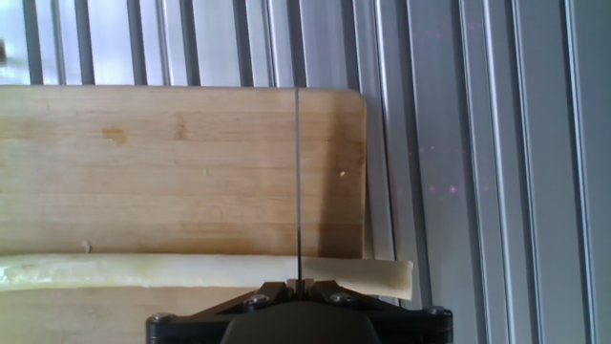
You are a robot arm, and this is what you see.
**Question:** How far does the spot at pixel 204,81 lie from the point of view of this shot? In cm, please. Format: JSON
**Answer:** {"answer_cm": 32.2}

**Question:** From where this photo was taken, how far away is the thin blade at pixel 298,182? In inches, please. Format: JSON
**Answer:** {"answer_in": 12.1}

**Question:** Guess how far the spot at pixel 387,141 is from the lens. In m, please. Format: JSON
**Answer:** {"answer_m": 0.319}

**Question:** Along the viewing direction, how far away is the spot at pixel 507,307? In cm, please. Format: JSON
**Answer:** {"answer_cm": 31.9}

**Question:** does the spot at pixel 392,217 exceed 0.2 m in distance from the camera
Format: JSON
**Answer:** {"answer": true}

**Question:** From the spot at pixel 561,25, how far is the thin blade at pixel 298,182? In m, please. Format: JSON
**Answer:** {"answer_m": 0.221}

